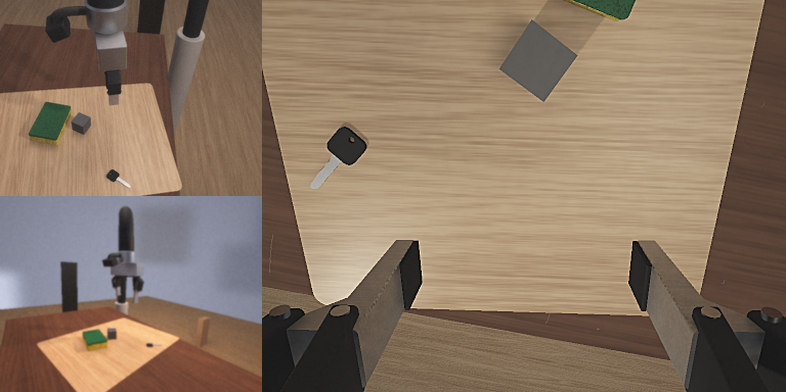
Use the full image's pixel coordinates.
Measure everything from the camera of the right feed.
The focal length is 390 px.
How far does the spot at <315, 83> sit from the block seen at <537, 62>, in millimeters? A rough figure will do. Around 145 mm.
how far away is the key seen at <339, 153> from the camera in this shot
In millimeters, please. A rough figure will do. Around 261 mm.
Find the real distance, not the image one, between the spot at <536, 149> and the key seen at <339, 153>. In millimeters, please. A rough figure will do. Around 132 mm.
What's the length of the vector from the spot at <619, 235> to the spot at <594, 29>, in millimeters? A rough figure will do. Around 140 mm.
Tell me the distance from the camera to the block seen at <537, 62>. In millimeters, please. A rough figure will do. Around 209 mm.
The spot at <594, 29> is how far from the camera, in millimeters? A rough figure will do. Around 230 mm.
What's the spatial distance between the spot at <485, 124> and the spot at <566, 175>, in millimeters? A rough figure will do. Around 64 mm.
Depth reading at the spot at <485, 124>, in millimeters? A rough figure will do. Around 254 mm.
